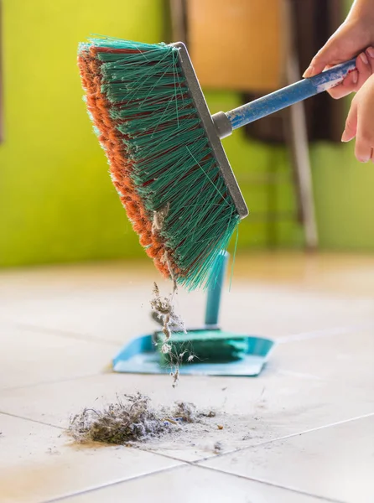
<question>What is the range offset of the blue dustpan at pixel x=152, y=360 behind the broom handle at pixel x=281, y=99?
a) 1.1 feet
b) 0.5 feet</question>
<answer>a) 1.1 feet</answer>
<question>If I'm looking through this camera, how far away is the dust pile?
a) 0.6 feet
b) 1.2 feet
c) 5.2 feet
d) 2.5 feet</question>
<answer>c) 5.2 feet</answer>
<question>How far is the falling dust at pixel x=167, y=307 from where the picture was taken?
a) 1.6 feet
b) 0.9 feet
c) 3.0 feet
d) 5.6 feet</question>
<answer>d) 5.6 feet</answer>
